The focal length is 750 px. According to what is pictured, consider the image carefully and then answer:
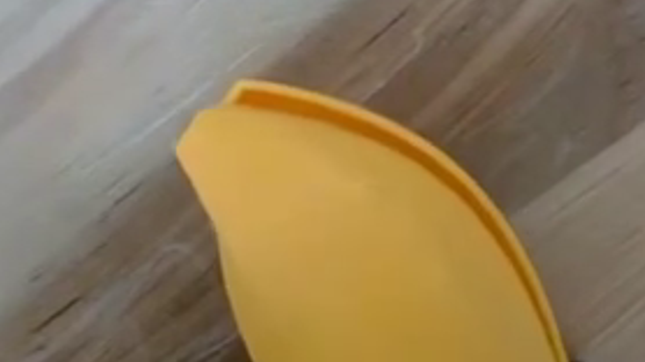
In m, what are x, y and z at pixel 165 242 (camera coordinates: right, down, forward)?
(-0.020, 0.008, 0.098)

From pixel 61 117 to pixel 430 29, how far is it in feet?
0.153

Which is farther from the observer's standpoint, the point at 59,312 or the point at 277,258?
the point at 59,312

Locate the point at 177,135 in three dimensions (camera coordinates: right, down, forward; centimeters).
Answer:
(-1.8, -0.5, 9.6)

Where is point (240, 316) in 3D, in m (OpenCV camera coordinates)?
(-0.009, 0.015, 0.082)

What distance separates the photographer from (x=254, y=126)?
3.18 inches

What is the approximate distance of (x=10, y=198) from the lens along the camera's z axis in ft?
0.316

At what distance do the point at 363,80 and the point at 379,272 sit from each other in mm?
27

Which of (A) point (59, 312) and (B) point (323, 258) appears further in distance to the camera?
(A) point (59, 312)

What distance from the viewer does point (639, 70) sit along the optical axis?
97mm

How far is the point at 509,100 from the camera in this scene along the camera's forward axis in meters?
0.097

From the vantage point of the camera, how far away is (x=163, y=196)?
9.7cm

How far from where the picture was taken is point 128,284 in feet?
0.324

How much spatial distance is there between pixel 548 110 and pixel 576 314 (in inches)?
1.12

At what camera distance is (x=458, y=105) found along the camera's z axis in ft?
0.316

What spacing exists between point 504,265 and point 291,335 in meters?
0.025

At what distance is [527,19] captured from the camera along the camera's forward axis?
0.312 ft

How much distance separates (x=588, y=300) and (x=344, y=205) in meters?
0.043

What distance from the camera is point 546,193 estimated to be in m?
0.099
